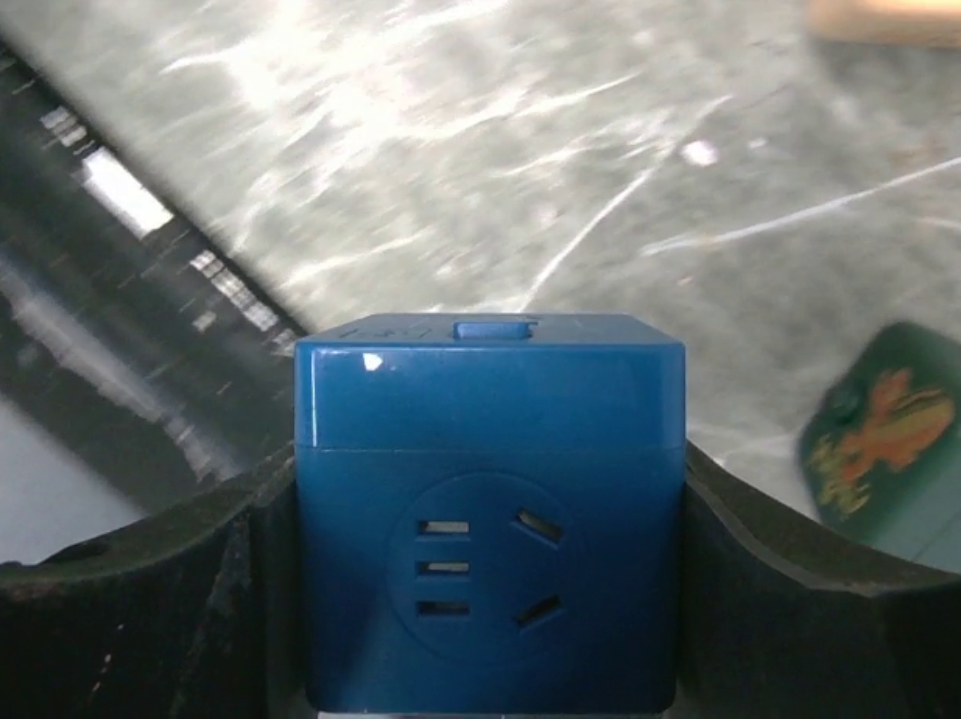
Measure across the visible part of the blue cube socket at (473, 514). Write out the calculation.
True size ≈ 5.5 cm
Endpoints: (299, 514), (679, 514)
Size in the image = 679 − 299 = 380 px
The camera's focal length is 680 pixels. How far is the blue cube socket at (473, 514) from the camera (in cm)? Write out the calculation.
Depth = focal length × true size ÷ size in the image = 680 × 5.5 ÷ 380 = 9.8 cm
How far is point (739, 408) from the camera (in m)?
0.221
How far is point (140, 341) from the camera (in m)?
0.246
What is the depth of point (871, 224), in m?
0.189
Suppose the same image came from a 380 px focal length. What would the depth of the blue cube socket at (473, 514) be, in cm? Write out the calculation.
Depth = focal length × true size ÷ size in the image = 380 × 5.5 ÷ 380 = 5.5 cm
